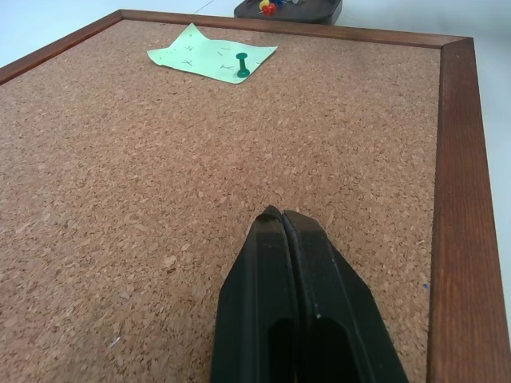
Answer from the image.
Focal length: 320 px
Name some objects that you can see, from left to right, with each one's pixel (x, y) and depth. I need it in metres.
1. cork board: [132, 187], 0.127 m
2. green paper note: [192, 52], 0.217 m
3. green push pin: [243, 72], 0.187 m

